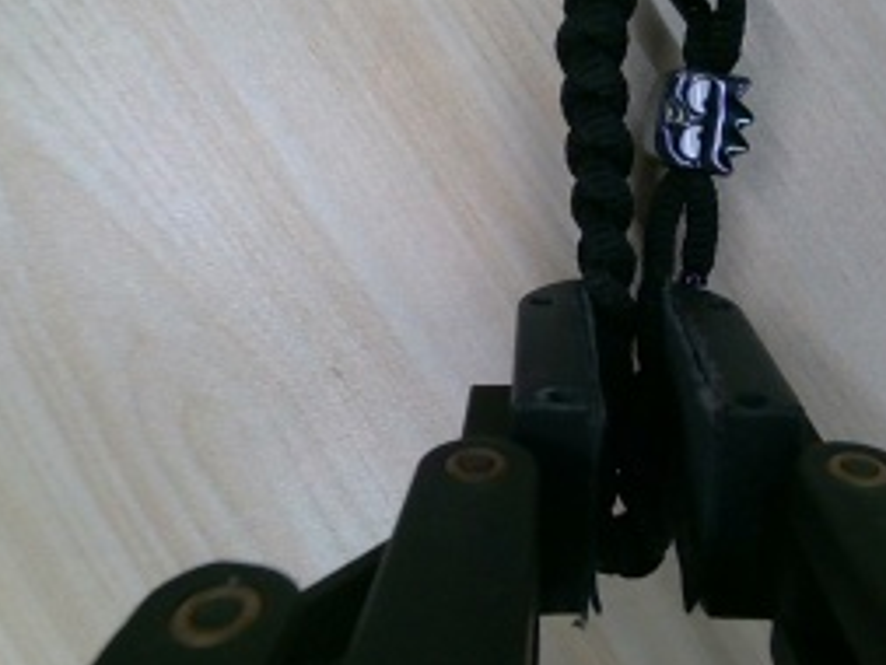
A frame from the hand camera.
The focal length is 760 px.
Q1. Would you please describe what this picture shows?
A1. A black robotic gripper is holding a black braided cord with a small decorative bead above a light wood-grain surface.

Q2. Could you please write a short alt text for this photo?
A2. Black gripper jaws grasping a dark braided cord over a pale wooden surface.

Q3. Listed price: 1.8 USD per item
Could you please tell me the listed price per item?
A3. 1.8 USD

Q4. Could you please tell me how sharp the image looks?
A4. Somewhat blurry and grainy

